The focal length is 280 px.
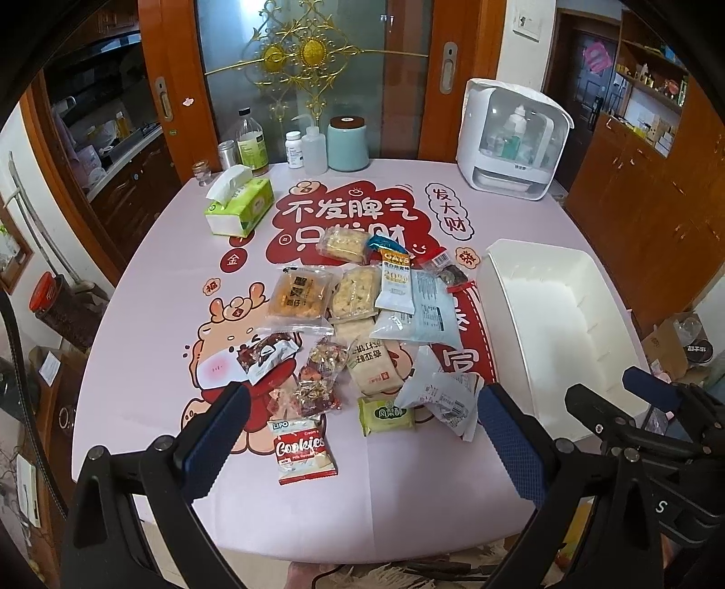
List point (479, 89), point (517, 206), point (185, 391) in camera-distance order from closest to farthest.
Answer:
1. point (185, 391)
2. point (479, 89)
3. point (517, 206)

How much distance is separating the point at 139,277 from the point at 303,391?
46.4 cm

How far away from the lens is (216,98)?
0.53 meters

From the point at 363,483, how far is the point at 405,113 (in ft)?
2.77

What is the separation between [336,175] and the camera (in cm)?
65.9

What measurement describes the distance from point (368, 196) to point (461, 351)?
1.320ft

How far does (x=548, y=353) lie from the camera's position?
37.2 centimetres

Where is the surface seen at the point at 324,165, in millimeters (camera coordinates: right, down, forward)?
(-93, -369, 655)

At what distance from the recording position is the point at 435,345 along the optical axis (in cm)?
38.6

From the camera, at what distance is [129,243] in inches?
44.32

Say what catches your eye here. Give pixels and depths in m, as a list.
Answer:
- cream packet (351, 326): 0.386 m

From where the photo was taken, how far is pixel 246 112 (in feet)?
1.73

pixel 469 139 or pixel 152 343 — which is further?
pixel 469 139

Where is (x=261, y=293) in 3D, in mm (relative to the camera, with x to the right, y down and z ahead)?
(-162, -22, 434)

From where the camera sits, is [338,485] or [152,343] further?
[152,343]

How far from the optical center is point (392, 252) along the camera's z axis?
1.403ft

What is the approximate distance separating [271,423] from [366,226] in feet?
1.30

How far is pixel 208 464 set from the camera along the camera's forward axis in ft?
0.23
